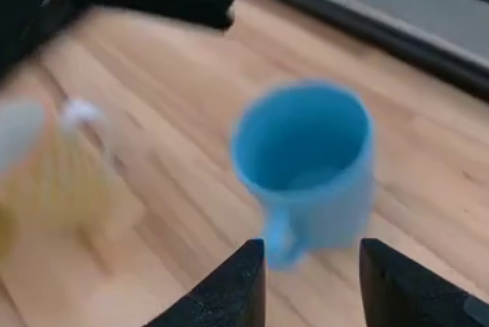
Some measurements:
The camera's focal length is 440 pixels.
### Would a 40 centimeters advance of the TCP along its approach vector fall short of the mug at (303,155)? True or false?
false

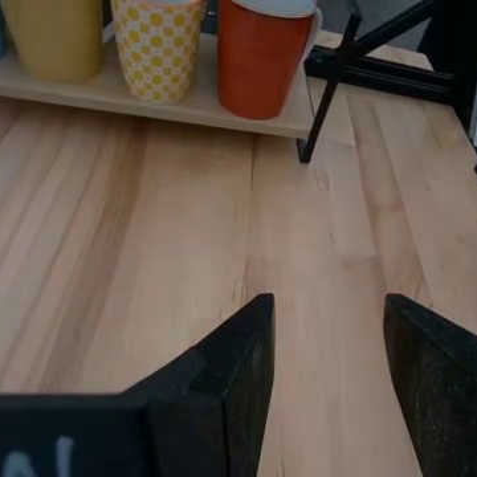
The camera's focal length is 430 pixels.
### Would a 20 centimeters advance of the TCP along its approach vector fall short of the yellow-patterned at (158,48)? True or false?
true

